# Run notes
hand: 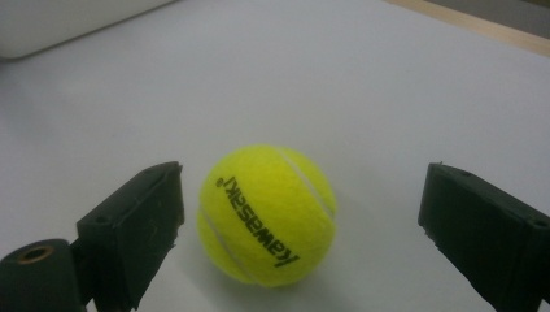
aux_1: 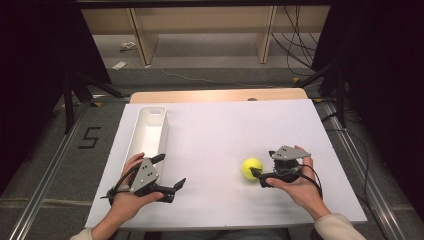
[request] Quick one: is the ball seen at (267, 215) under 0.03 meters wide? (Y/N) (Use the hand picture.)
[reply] N.
